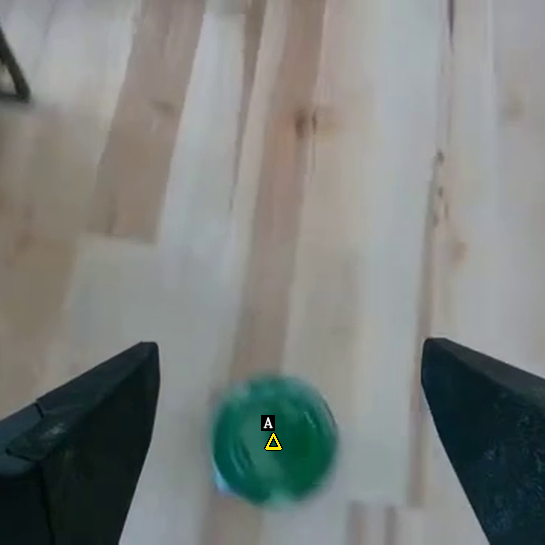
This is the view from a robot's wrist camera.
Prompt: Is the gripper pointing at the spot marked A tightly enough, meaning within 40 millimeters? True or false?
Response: false

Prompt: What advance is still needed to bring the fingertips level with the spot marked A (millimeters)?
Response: 39 millimeters

